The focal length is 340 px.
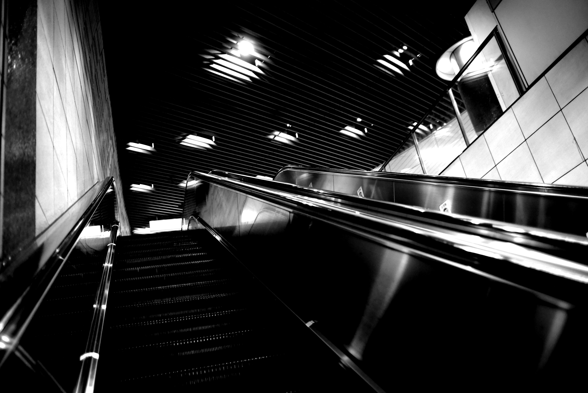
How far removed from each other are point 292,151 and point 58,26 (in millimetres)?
8350

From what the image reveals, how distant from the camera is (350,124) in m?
10.0

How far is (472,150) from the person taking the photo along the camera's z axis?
19.2 feet

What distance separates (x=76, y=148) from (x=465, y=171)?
19.1ft

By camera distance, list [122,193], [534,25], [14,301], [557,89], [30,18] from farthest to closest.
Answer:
[122,193] > [534,25] > [557,89] > [30,18] > [14,301]

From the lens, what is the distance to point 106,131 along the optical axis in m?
6.80

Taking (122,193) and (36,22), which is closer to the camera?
(36,22)

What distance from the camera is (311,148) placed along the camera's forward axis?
36.9 ft

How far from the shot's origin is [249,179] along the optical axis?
12.8 ft

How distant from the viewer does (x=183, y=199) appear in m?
11.5

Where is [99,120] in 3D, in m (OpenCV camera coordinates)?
(-3.26, -1.27, 5.69)

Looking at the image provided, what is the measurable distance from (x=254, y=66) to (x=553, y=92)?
5.46 m

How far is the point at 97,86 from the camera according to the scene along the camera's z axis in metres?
5.52

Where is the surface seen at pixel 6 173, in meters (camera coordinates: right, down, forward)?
(-1.43, -0.12, 1.69)

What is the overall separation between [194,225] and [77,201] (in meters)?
4.25

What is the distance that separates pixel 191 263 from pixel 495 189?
3.17 meters

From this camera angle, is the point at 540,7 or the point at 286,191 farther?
the point at 540,7

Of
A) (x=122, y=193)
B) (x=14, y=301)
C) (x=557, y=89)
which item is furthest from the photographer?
(x=122, y=193)

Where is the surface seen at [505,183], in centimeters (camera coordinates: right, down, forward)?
(204, -13, 326)

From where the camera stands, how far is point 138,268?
2996 millimetres

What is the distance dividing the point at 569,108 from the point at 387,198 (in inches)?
109

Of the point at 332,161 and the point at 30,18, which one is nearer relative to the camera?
the point at 30,18

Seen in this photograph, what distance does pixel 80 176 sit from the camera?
147 inches
